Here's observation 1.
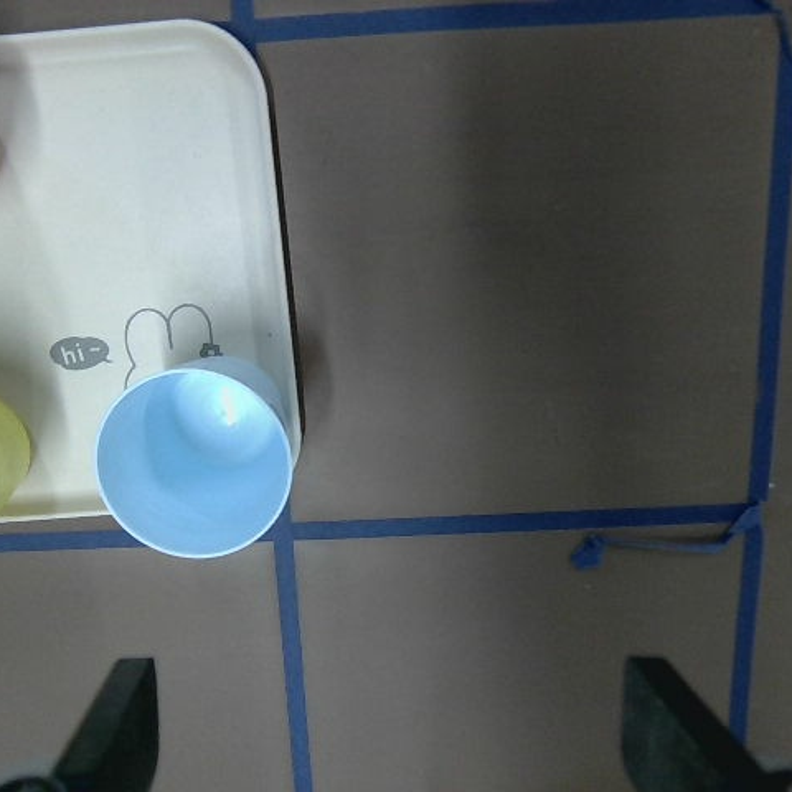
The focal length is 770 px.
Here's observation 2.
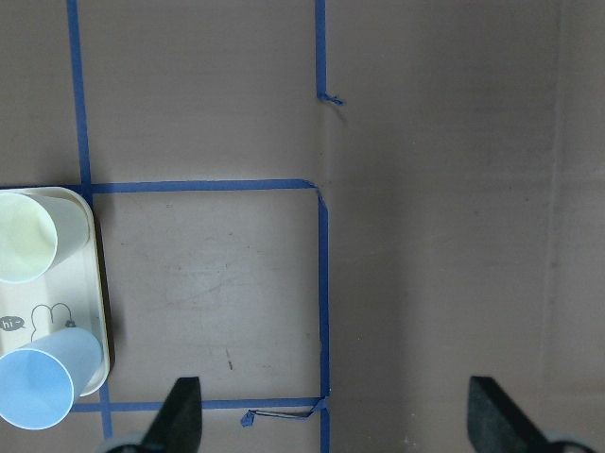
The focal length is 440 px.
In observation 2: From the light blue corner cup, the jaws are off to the right as seen in the photo.
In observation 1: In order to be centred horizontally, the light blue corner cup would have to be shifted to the right.
